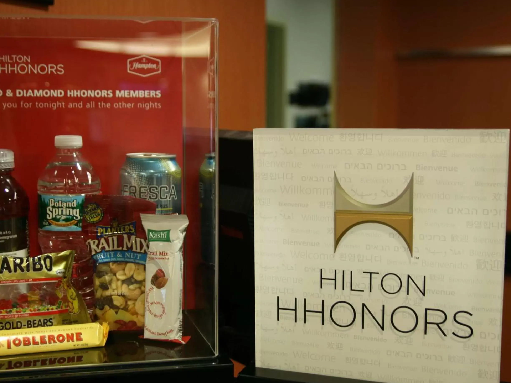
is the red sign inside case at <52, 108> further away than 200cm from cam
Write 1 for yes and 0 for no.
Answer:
0
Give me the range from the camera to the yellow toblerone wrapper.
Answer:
Roughly 87.6cm
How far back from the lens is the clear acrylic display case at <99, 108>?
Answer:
Roughly 99.0cm
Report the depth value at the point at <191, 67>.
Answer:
Roughly 99.3cm
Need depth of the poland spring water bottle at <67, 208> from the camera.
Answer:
Roughly 92.6cm
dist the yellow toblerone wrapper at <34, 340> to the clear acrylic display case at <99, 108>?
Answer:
Roughly 28.5cm
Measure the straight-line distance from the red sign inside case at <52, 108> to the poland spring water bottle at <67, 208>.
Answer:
Roughly 13.2cm
